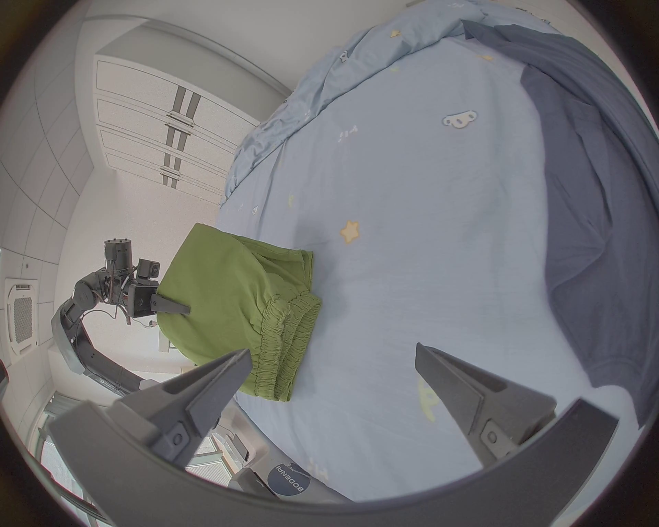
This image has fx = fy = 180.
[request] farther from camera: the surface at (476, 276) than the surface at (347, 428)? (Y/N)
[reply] N
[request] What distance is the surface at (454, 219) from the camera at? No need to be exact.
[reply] From the viewpoint of this photo, the surface at (454, 219) is 0.17 m away.
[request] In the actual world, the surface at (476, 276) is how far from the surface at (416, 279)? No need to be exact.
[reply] The actual distance between the surface at (476, 276) and the surface at (416, 279) is close to 0.06 m.
